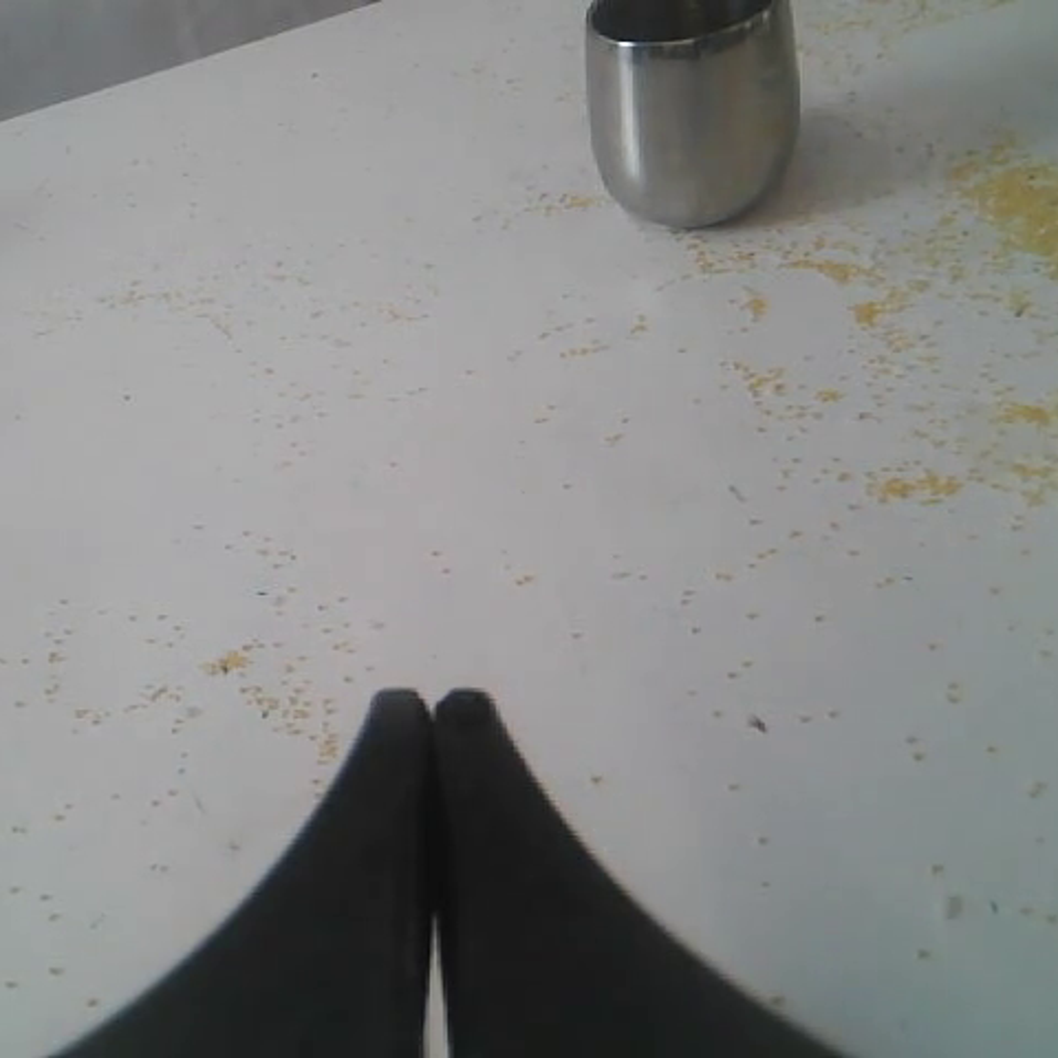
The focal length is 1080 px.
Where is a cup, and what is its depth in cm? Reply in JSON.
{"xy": [691, 78], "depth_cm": 35.7}
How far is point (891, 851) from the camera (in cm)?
22.5
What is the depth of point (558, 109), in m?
0.50
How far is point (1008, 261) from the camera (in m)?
0.35
